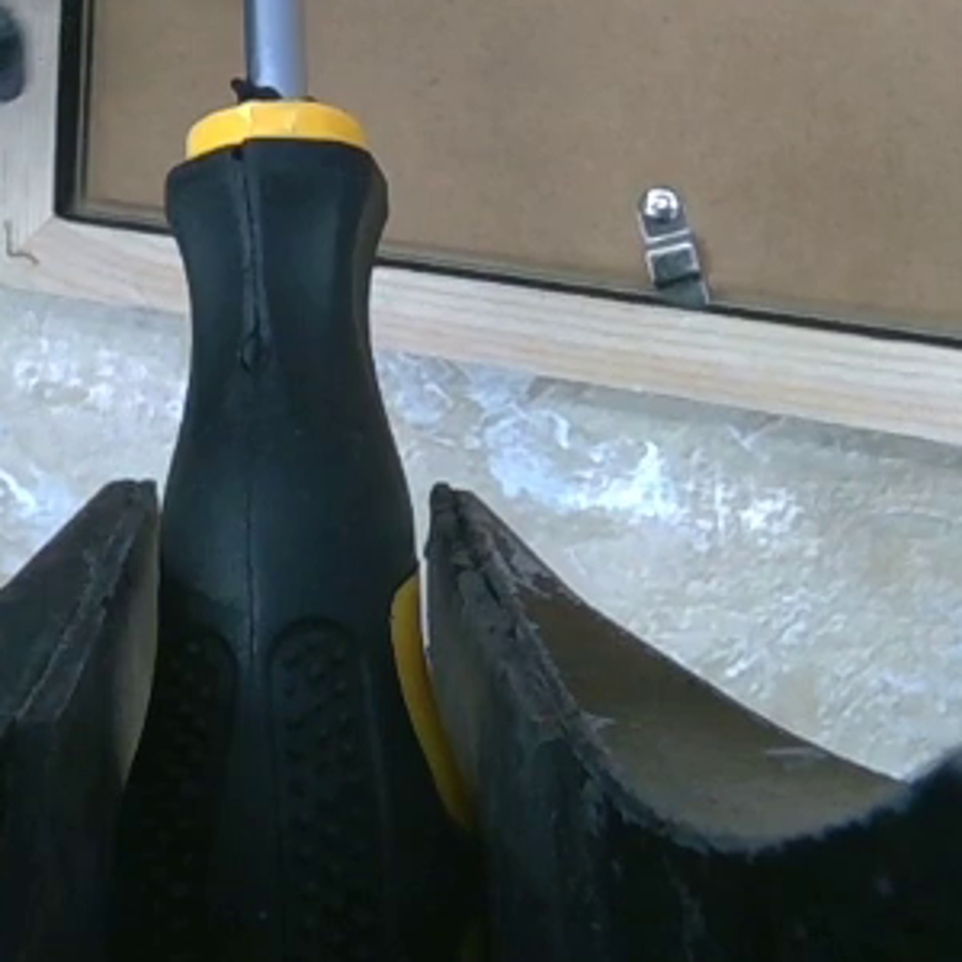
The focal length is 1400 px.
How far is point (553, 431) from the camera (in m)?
0.249
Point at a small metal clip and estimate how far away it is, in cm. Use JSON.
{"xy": [678, 277], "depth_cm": 22.6}
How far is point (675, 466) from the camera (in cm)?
24.3
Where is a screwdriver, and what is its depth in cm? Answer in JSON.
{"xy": [290, 841], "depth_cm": 9.8}
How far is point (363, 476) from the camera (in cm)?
11.5
